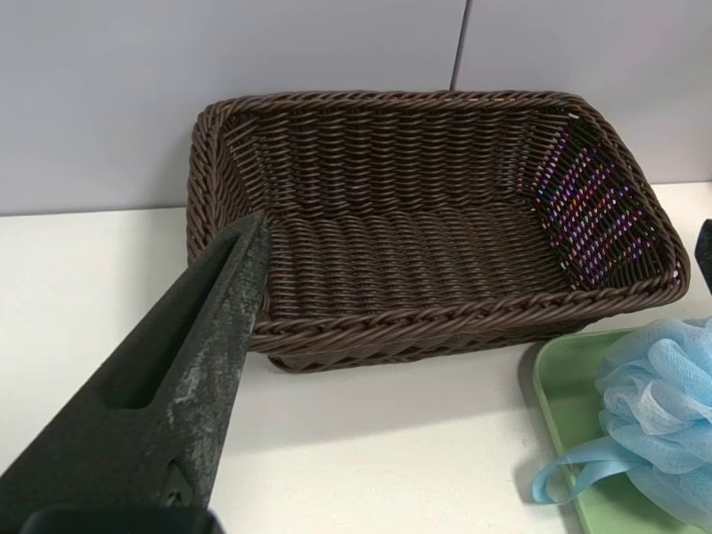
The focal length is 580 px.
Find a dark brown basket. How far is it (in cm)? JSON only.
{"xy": [471, 228], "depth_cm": 47.3}
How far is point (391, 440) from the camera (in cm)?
35.9
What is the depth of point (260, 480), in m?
0.333
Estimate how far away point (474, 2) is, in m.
0.381
